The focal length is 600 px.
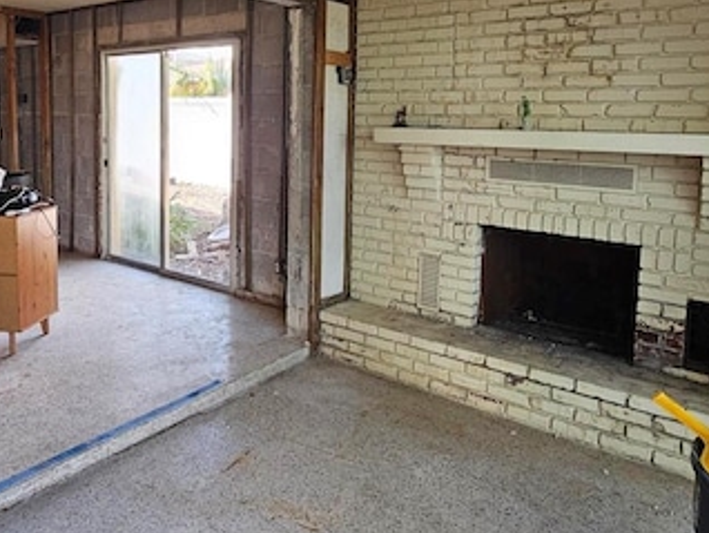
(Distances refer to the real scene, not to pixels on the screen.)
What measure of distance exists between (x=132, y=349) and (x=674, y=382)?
121 inches

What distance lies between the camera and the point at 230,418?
3191 millimetres

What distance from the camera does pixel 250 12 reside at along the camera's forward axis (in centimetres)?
443

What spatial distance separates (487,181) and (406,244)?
686 mm

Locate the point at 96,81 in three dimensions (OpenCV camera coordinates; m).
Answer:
(-2.58, -1.86, 5.61)

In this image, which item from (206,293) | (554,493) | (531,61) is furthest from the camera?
(206,293)

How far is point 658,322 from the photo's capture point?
10.4 ft

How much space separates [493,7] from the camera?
3.30m

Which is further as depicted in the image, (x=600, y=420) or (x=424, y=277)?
(x=424, y=277)

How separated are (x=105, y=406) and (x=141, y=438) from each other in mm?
315

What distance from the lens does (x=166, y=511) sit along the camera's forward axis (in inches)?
96.7

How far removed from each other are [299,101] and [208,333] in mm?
1695

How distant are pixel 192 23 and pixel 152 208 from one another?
1.76 m

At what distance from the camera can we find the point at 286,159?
4.50 meters

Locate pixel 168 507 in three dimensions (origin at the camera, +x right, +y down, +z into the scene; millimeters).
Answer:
(-740, 915, 2484)

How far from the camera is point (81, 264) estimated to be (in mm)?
5845

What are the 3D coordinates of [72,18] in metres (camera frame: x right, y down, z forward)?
(-2.92, -2.57, 5.70)

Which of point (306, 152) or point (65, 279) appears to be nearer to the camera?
point (306, 152)

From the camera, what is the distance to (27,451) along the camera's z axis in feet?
8.82

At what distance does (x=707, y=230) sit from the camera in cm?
294

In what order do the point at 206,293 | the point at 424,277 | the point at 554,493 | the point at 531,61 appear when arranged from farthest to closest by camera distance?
the point at 206,293 → the point at 424,277 → the point at 531,61 → the point at 554,493

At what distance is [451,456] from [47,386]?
215 centimetres

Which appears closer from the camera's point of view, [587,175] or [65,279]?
[587,175]
